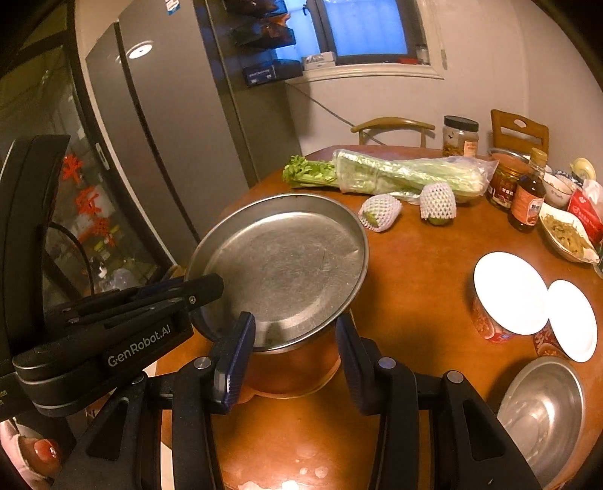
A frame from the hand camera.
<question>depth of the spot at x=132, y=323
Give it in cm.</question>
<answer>6.4 centimeters</answer>
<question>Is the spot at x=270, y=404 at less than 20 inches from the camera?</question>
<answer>yes</answer>
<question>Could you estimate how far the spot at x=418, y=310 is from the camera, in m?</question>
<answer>0.234 meters</answer>
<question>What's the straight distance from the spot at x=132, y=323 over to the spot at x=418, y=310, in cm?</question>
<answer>26.1 centimeters</answer>
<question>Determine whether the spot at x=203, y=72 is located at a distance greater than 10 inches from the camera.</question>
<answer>yes</answer>
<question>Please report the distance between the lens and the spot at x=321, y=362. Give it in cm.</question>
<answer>18.7 centimeters</answer>
